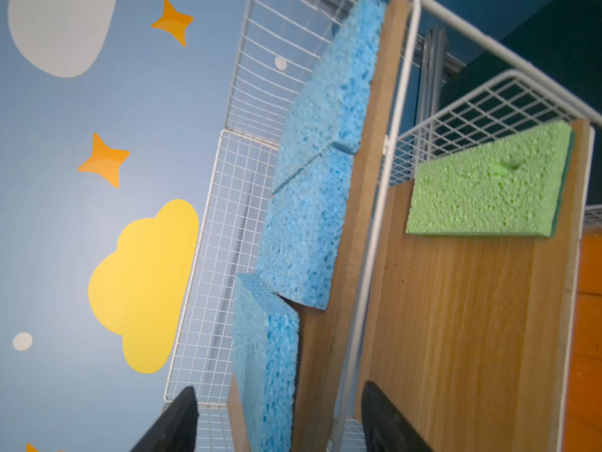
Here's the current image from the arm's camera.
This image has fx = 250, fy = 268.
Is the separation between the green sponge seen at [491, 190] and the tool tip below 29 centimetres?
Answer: yes
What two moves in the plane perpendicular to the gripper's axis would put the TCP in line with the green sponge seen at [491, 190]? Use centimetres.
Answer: 17.2 centimetres right, 3.8 centimetres up
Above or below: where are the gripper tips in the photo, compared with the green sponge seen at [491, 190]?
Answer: below
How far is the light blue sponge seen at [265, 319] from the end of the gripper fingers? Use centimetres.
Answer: 3.4 centimetres
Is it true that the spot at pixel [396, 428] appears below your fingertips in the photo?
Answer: yes
